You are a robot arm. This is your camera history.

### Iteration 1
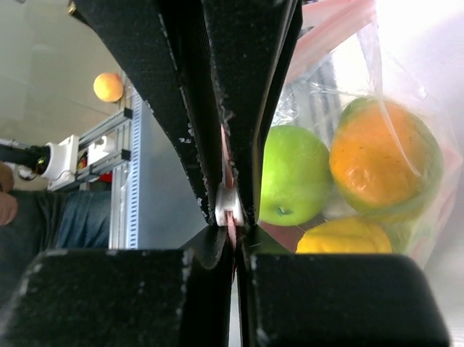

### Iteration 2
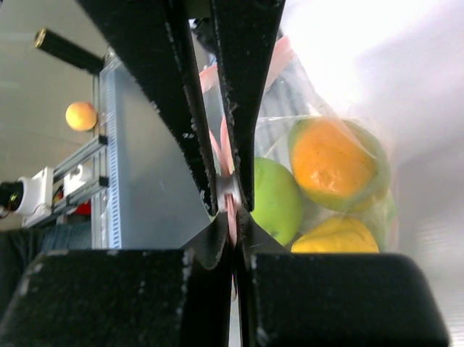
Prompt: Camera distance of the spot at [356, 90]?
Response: Roughly 41.2 centimetres.

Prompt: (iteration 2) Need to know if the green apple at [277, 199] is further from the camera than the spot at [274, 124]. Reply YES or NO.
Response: NO

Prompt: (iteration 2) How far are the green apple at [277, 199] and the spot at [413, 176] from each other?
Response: roughly 21.9 centimetres

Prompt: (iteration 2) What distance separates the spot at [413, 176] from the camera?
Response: Around 34.9 centimetres.

